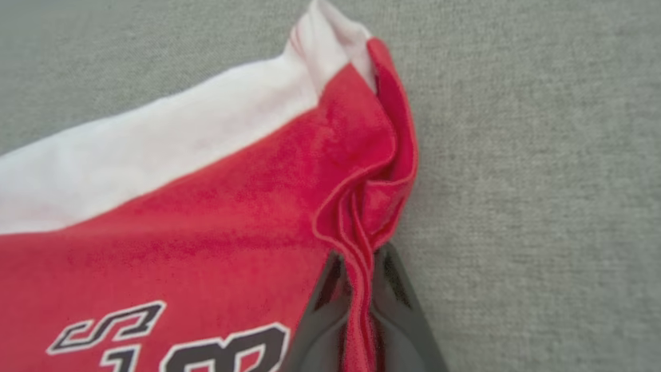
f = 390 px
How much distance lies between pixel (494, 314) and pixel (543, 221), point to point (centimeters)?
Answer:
2.9
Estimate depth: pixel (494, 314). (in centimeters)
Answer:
9.5
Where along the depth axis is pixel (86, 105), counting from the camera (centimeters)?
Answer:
16.9
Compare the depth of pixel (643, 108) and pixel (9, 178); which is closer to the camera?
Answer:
pixel (643, 108)
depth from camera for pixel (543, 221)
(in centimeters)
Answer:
10.3
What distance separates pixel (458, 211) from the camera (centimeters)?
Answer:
10.9
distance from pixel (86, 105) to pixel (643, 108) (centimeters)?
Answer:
20.0
